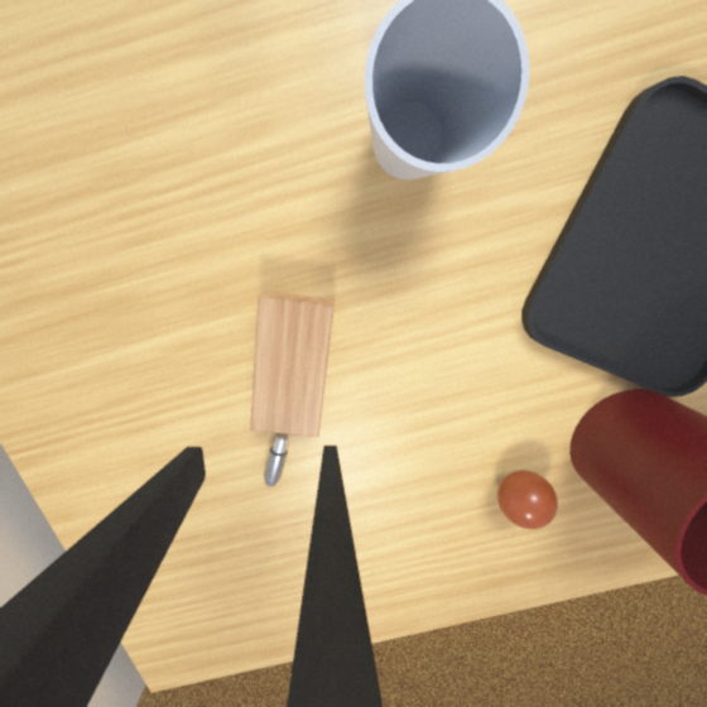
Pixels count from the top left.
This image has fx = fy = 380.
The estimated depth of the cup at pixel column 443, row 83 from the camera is 0.203 metres.
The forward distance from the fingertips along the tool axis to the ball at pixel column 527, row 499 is 0.119 metres.
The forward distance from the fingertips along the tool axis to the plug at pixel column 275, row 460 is 0.140 metres.
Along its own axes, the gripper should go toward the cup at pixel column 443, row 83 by 0.079 metres to the right and 0.149 metres up.
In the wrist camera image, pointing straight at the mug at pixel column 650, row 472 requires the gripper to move down.
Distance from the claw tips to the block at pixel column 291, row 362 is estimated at 0.127 metres.
